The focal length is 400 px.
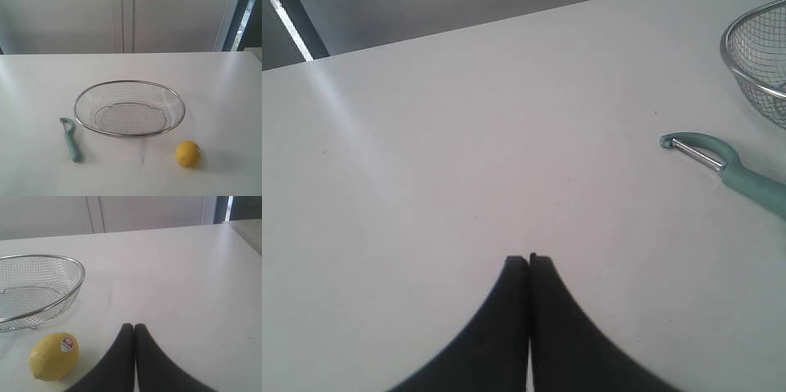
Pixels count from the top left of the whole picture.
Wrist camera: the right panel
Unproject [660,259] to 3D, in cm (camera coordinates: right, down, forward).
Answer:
(9.3, 5.5, 27.4)

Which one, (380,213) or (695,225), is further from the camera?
(380,213)

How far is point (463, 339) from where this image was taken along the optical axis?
75mm

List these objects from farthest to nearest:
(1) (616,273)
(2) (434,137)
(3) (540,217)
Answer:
1. (2) (434,137)
2. (3) (540,217)
3. (1) (616,273)

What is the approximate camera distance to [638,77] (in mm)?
469

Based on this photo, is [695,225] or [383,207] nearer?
[695,225]

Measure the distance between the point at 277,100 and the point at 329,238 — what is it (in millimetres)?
382

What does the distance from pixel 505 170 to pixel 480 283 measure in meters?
0.127

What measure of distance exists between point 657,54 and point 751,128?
0.185 metres

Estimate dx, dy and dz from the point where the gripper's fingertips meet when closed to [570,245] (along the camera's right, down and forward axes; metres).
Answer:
(0.034, 0.018, 0.177)

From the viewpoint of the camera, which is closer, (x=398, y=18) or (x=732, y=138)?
(x=732, y=138)

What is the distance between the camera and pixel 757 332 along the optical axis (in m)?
0.226

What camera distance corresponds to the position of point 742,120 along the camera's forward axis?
1.223 ft

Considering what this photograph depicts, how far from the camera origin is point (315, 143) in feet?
1.601

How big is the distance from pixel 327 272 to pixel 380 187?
0.329 feet

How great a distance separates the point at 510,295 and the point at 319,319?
0.250 m

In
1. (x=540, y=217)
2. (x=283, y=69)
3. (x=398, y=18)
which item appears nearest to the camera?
(x=540, y=217)

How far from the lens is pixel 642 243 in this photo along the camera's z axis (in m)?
0.287

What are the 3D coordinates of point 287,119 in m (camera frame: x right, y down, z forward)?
(-0.322, -0.080, 0.558)

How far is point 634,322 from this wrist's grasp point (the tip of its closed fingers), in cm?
15.0

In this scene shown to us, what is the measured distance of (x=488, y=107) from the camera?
0.482m

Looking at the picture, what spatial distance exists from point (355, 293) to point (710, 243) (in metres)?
0.255

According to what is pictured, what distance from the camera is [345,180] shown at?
41.4 centimetres

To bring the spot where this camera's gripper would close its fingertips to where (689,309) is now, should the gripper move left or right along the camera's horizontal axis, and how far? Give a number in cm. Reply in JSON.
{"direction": "right", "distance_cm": 9.8}

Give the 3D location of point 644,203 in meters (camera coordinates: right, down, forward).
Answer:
(0.095, 0.020, 0.316)

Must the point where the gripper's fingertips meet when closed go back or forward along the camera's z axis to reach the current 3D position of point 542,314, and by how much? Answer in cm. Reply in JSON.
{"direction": "back", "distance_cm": 3.5}

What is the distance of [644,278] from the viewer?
0.264m
